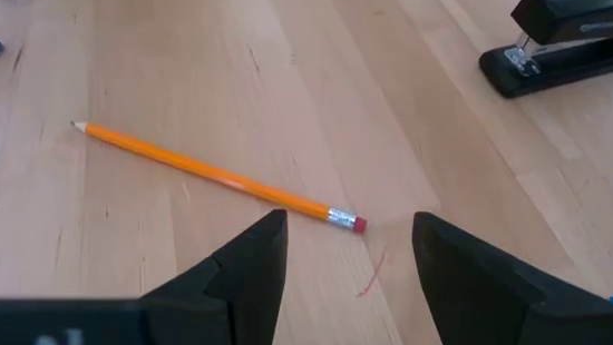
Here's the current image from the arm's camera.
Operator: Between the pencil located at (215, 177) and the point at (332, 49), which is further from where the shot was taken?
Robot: The point at (332, 49) lies farther out.
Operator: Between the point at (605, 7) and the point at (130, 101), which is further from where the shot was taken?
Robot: The point at (130, 101) lies farther out.
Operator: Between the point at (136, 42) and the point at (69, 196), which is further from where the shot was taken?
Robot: The point at (136, 42) lies farther out.
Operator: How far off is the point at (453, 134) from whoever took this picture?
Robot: Close to 8.3 in.
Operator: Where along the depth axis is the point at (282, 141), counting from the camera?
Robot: I'd estimate 8.4 in.
